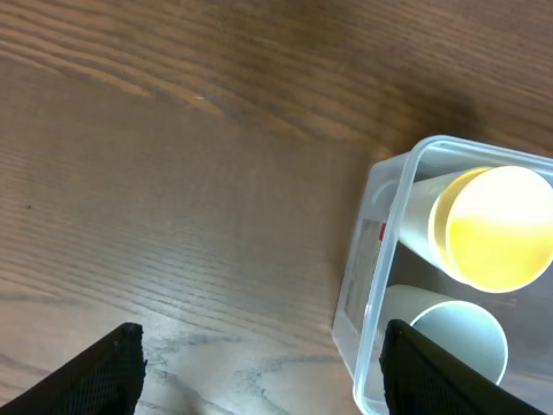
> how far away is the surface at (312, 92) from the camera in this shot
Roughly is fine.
13 in
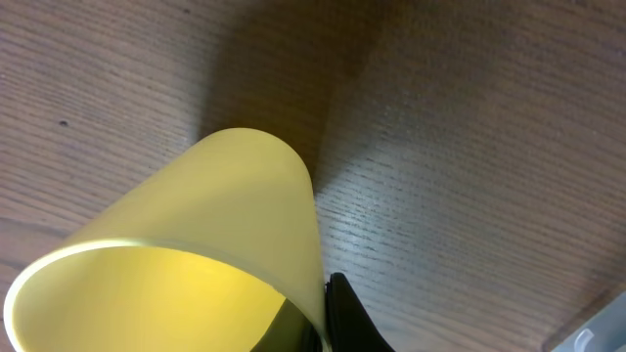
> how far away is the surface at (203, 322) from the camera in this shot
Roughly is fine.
4 in
